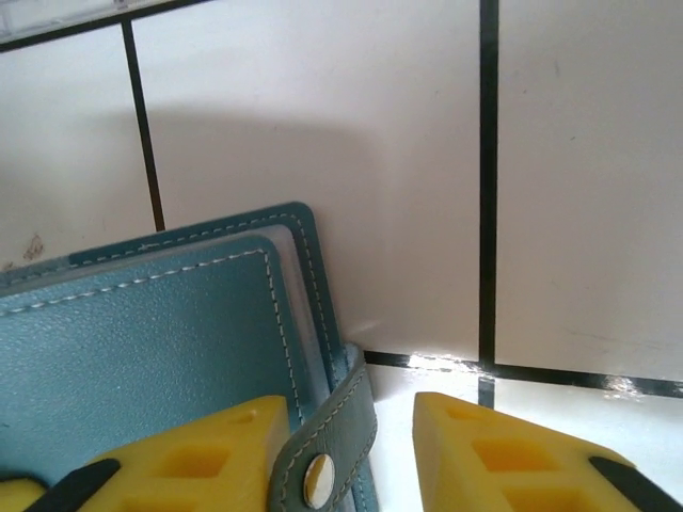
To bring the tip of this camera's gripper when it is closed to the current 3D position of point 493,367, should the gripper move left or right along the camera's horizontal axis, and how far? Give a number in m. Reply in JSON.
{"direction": "right", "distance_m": 0.037}

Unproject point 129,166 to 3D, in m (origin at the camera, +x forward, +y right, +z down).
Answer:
(0.133, -0.067, -0.030)

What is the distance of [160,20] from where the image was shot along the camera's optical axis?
0.12 metres

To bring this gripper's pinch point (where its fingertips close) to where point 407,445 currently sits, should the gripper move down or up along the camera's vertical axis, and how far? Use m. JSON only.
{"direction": "down", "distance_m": 0.019}

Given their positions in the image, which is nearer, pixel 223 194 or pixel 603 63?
pixel 603 63

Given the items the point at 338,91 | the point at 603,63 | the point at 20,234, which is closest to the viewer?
the point at 603,63

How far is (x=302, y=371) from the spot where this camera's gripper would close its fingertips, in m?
0.01

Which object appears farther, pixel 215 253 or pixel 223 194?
pixel 223 194

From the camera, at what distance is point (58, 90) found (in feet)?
0.45

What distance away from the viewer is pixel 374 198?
0.352ft

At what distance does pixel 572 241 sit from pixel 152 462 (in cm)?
9.2

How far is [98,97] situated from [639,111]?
0.15m

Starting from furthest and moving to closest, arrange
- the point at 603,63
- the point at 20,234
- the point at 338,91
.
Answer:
the point at 20,234 → the point at 338,91 → the point at 603,63

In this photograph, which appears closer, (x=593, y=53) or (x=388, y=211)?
(x=593, y=53)

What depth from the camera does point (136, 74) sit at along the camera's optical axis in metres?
0.12

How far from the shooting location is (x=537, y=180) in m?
0.09

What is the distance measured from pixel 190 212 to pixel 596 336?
0.376 ft

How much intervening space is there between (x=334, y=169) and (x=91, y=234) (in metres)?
0.10

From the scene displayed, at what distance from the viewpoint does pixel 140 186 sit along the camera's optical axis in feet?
0.44

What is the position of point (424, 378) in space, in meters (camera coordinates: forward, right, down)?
(0.114, 0.023, 0.032)

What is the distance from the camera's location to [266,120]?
11.2 centimetres

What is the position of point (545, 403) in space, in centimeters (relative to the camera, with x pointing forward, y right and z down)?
(10.4, 5.1, 3.6)

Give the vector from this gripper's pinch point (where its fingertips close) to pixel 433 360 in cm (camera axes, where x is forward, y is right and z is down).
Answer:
(1.9, 2.3, -0.8)

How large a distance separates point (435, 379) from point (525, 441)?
4.5 cm

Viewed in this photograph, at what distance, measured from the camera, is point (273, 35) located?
0.11 meters

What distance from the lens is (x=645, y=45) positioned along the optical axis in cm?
8.0

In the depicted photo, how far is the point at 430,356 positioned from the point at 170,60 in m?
0.11
